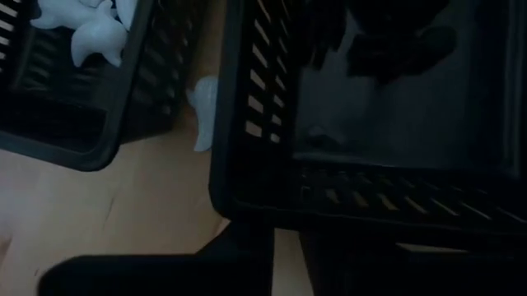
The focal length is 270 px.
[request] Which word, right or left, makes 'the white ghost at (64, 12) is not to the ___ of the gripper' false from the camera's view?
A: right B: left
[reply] B: left
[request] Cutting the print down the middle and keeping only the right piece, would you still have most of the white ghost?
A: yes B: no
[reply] B: no
